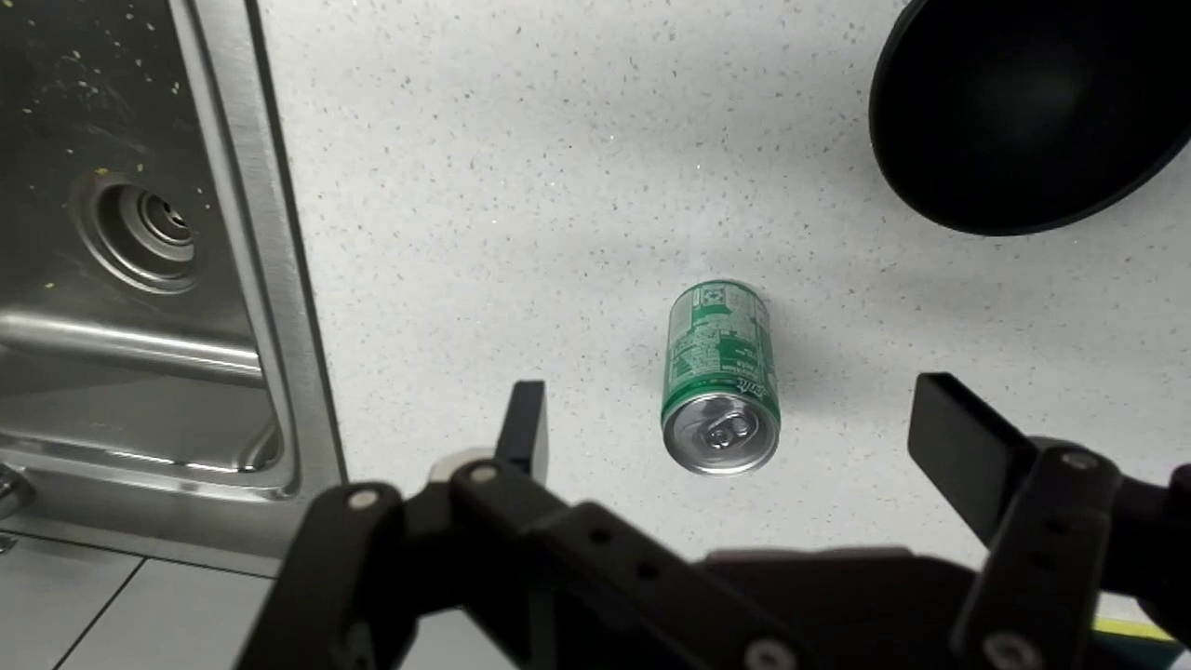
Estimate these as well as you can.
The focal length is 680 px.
How far should the jaws open to grab the can seen at (721, 371)? No need to be exact.
Answer:
5 centimetres.
What's the end-to-end length of the can seen at (721, 371)?
Options: 6 centimetres | 3 centimetres | 1 centimetre | 11 centimetres
Answer:
11 centimetres
Quick one: depth of the bowl seen at (1024, 113)?
Options: 79 centimetres | 49 centimetres | 31 centimetres
Answer:
31 centimetres
